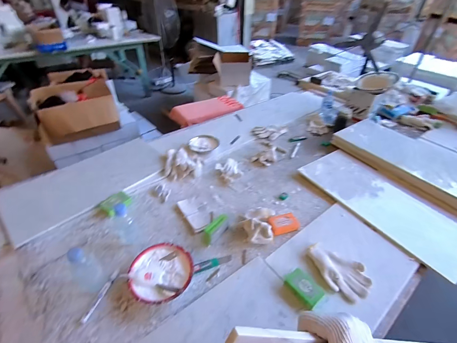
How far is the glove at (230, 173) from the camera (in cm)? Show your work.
Opposite edges: (218, 162), (229, 184)
Real span ≈ 11.0 cm
Span in the image = √((229 - 218)² + (184 - 162)²) = 25 px
Focal length ≈ 240 px
Distance from the camera = focal length · real span / span in the image = 240 · 11.0 / 25 = 105.6 cm
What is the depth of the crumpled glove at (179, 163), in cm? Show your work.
Opposite edges: (163, 163), (202, 163)
Real span ≈ 17.5 cm
Span in the image = 202 - 163 = 39 px
Distance from the camera = focal length · real span / span in the image = 240 · 17.5 / 39 = 107.7 cm
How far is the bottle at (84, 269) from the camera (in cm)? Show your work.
Opposite edges: (68, 250), (101, 287)
Real span ≈ 13.0 cm
Span in the image = √((101 - 68)² + (287 - 250)²) = 50 px
Distance from the camera = focal length · real span / span in the image = 240 · 13.0 / 50 = 62.4 cm
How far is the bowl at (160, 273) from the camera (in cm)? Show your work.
Opposite edges: (128, 272), (193, 272)
Real span ≈ 18.5 cm
Span in the image = 193 - 128 = 65 px
Distance from the camera = focal length · real span / span in the image = 240 · 18.5 / 65 = 68.3 cm
